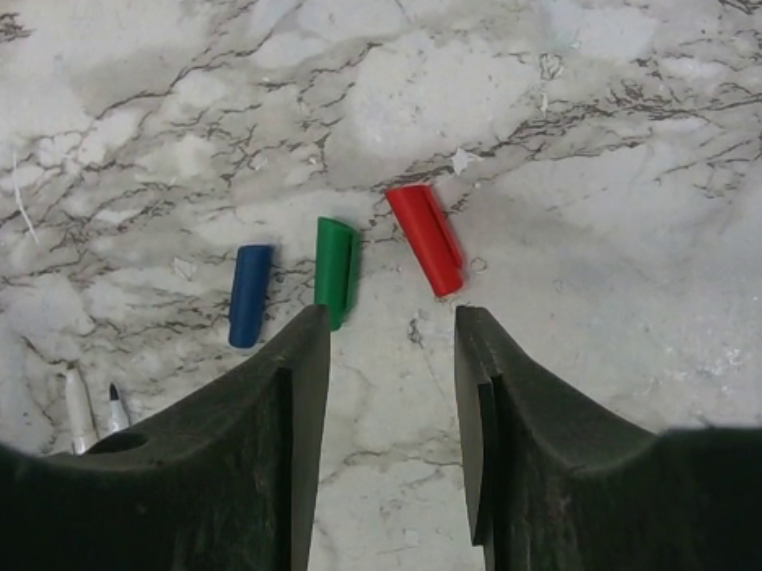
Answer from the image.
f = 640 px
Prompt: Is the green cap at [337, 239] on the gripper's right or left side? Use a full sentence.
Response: Relative to my fingers, the green cap at [337, 239] is on my left.

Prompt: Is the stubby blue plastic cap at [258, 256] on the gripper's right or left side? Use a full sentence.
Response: Relative to my fingers, the stubby blue plastic cap at [258, 256] is on my left.

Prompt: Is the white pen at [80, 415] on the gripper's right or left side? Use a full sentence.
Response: Relative to my fingers, the white pen at [80, 415] is on my left.

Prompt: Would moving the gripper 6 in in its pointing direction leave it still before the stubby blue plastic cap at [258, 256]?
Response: no

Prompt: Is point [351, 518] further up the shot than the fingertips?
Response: No.

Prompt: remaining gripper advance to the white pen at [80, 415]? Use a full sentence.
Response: The approach depth from the fingertips to the white pen at [80, 415] is about 0.038 m.

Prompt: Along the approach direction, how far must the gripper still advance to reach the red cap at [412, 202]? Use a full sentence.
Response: Looking down the gripper's axis, the fingertips are behind the red cap at [412, 202] by 0.069 m.

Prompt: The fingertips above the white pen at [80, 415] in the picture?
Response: Yes.

